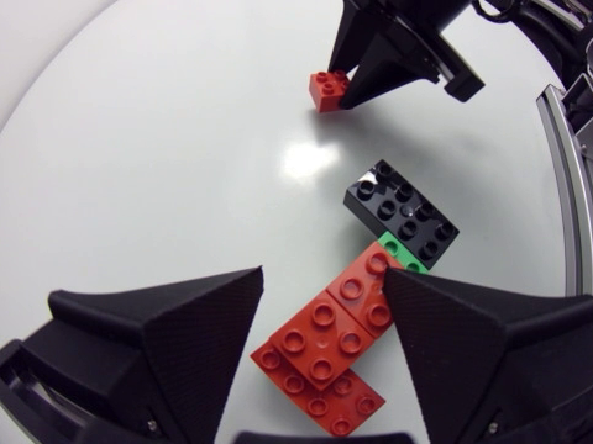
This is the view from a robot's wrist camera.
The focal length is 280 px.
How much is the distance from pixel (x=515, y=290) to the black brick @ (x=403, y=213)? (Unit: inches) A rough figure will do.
That's roughly 6 inches.

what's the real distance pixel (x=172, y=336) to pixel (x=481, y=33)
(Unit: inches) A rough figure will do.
That's roughly 21 inches.

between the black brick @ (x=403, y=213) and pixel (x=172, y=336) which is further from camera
the black brick @ (x=403, y=213)

